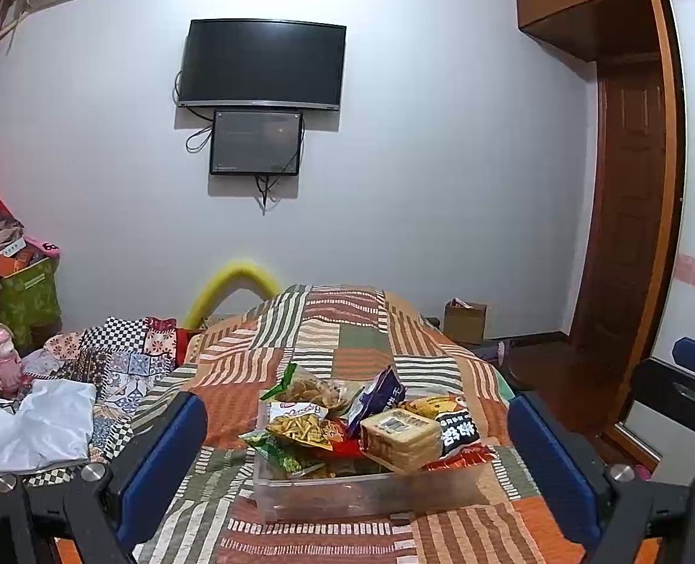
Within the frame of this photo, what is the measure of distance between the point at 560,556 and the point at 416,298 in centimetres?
170.0

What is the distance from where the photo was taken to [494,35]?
1.61 m

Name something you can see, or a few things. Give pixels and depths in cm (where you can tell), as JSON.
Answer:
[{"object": "wooden door", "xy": [630, 206], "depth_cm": 166.0}, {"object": "TV", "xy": [263, 64], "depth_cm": 136.4}, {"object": "yellow chips bag", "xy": [298, 431], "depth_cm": 33.1}, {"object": "black-and-white bag", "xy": [457, 434], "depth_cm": 34.0}, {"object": "beige cracker pack", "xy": [399, 440], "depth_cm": 31.0}, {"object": "clear plastic box", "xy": [416, 493]}]

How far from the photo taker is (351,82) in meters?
1.54

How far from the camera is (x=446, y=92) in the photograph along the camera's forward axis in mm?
1650

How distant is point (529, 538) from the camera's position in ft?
0.89

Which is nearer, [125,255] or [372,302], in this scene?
[372,302]

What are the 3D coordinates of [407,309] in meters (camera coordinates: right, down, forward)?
(0.170, 0.079, 1.025)

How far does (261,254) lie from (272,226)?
14.0cm

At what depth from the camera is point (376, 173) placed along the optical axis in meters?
1.69

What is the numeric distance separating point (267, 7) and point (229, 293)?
140.1 cm

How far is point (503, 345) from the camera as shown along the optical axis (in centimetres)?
160.5

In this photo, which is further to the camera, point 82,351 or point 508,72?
point 508,72

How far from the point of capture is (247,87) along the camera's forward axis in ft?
4.53

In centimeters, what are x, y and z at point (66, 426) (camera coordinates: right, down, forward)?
(-60.2, 30.1, 55.8)

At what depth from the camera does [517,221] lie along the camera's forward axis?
1.95m

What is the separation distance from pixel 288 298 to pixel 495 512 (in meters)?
0.68

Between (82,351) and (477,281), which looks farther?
(477,281)
